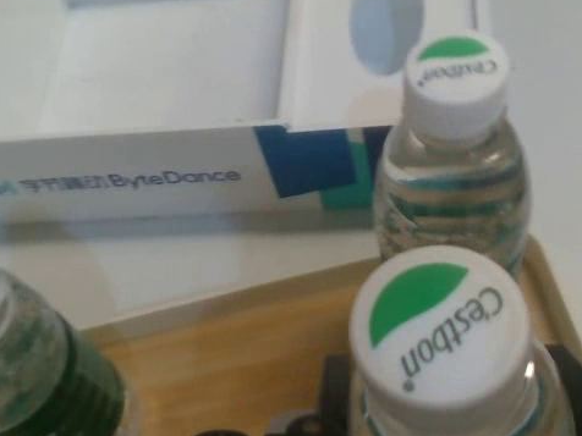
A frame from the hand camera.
- Rejecting the object shown higher in the frame, which of the bottle near (451, 186) or the white cap near (454, 73) would be chosen?
- The bottle.
- If we cropped this photo down to only its right half, would the white cap near (454, 73) still be in it?
- Yes.
- If this photo were printed on thin paper and viewed from the printed side, on which side would the box near (115, 92) be: right or left?
- Left.
